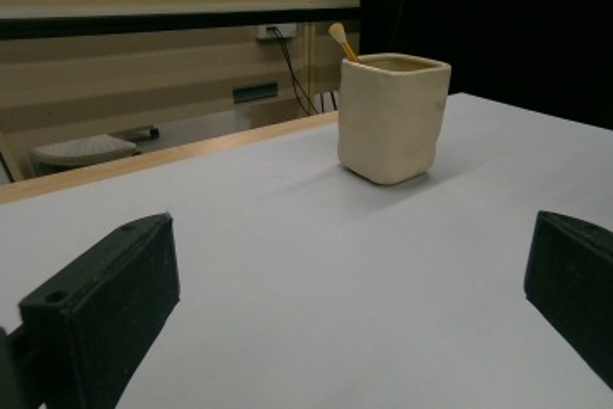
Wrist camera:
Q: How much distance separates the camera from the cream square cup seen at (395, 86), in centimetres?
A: 30.4 centimetres
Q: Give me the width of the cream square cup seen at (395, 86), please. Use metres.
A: 0.096 metres
